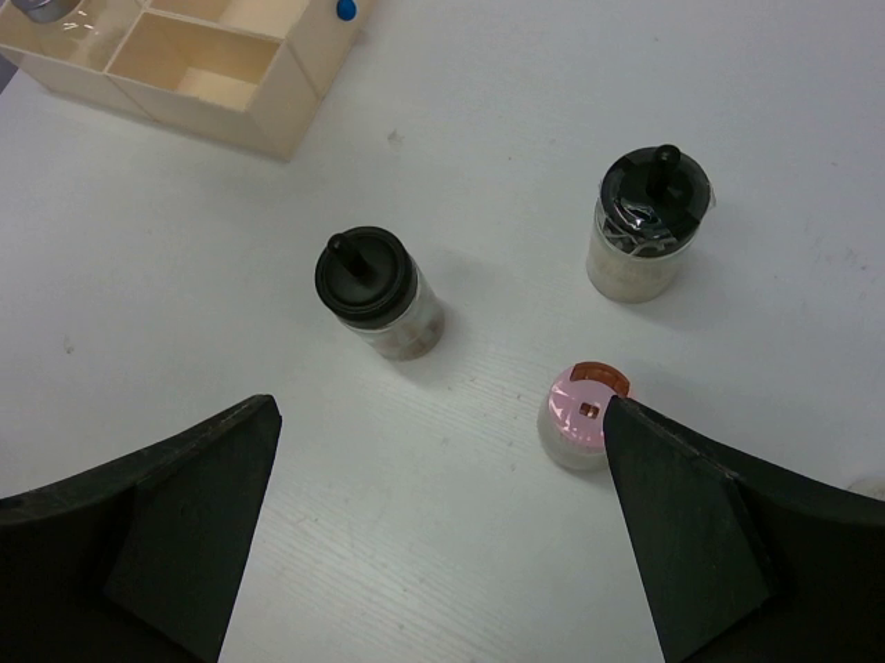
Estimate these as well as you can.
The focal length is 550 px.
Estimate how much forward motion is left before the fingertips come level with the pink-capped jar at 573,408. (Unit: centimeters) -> About 7.7 cm
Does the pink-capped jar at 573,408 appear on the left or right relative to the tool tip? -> Right
